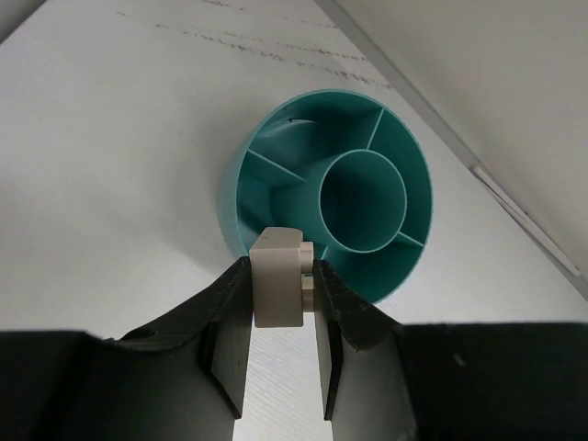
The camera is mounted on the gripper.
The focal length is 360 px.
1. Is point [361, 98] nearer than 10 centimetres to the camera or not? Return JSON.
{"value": false}
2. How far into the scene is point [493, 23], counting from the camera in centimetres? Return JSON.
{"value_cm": 28.8}
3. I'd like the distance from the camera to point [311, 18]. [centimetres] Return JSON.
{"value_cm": 32.9}
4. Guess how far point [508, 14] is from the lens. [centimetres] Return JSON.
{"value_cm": 27.5}
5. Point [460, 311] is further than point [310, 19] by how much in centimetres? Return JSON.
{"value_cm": 7.3}
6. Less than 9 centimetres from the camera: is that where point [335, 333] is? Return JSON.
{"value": true}
